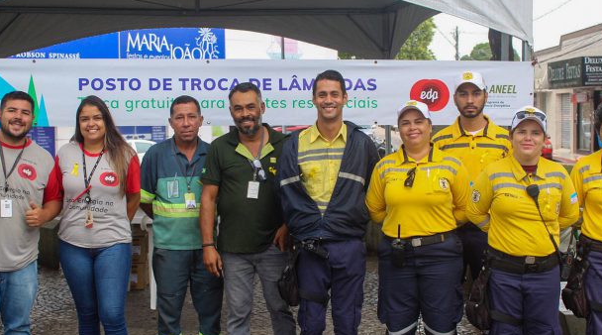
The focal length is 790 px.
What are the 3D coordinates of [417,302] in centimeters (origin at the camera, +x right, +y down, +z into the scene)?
(70, 81, 472)

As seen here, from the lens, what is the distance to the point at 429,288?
4.62 m

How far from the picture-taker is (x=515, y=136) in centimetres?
452

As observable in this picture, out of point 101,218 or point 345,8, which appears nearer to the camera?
point 101,218

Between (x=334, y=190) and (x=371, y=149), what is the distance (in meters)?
0.37

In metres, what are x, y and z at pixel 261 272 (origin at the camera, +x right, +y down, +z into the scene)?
(-0.25, 0.66, 5.00)

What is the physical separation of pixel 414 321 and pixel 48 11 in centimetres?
704

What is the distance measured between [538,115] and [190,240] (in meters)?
2.27

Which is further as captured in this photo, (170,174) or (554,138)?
(554,138)

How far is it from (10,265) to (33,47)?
6503 millimetres

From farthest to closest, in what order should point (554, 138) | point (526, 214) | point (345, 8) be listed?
point (554, 138)
point (345, 8)
point (526, 214)

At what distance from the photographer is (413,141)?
462 cm

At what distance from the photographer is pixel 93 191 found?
4.76 metres

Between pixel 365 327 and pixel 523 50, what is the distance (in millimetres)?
2685

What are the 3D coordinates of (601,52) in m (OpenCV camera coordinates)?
(16.68, -6.40, 44.20)

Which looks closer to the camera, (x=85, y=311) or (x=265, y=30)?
(x=85, y=311)

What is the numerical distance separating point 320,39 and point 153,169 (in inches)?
249

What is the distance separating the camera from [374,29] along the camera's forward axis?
10.7m

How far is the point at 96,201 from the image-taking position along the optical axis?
188 inches

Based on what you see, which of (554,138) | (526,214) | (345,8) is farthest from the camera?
(554,138)

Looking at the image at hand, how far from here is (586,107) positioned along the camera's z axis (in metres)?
44.3

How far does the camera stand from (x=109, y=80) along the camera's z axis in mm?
6212

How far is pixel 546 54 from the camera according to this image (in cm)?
5345
